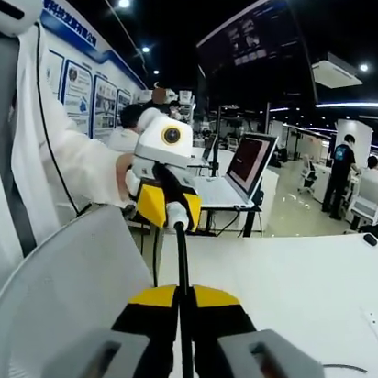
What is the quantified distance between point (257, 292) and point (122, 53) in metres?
3.765

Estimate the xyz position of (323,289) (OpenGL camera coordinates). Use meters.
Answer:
(0.401, -0.290, -0.412)

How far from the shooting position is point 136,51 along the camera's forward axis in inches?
109.74

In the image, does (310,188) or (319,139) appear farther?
(319,139)

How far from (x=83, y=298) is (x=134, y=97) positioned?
4.293m

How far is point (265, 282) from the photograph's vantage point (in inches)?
18.29

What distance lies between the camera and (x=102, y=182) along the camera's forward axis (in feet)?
1.041

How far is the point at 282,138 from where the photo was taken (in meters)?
5.086

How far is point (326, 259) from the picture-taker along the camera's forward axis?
0.557 meters

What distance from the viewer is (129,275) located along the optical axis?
0.369m

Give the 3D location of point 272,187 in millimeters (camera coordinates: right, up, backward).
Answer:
(929, 34, -2032)

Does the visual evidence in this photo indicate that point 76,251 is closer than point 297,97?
Yes

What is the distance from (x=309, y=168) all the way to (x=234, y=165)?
391.4 cm

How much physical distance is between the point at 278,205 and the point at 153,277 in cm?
319.2

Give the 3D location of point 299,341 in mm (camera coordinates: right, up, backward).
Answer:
(241, -322, -265)

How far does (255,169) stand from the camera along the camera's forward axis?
0.638m

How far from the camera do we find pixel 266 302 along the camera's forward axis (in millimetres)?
393

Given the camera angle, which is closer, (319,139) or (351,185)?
(351,185)

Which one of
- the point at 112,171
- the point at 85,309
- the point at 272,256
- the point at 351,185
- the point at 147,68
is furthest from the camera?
the point at 147,68

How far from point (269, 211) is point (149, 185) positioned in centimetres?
222.2

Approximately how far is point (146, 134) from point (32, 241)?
0.715 feet

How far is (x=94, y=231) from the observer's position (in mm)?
306

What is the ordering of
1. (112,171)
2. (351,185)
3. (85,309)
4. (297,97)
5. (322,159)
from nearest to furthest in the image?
(85,309), (112,171), (297,97), (351,185), (322,159)
